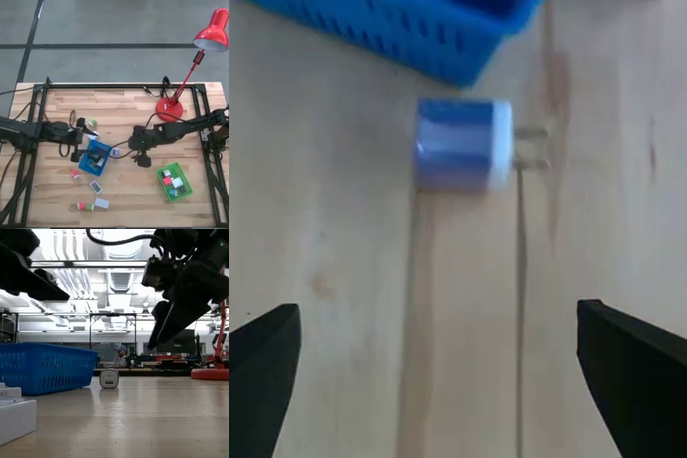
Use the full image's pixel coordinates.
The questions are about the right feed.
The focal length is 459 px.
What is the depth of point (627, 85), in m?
0.20
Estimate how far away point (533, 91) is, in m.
0.20
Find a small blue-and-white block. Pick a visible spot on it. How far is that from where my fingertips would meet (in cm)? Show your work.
Where the fingertips would meet: at (449, 326), depth ≈ 10.9 cm
Small blue-and-white block: at (464, 141), depth ≈ 16.2 cm
Forward = object depth - fingertip depth = 16.2 - 10.9 = 5.3 cm
Right of the fingertips ≈ 1.0 cm
Down from the fingertips ≈ -5.7 cm
Straight-line distance = √(forward² + right² + down²) = √(5.3² + 1.0² + (-5.7)²) = 7.8 cm
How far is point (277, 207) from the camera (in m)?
0.19
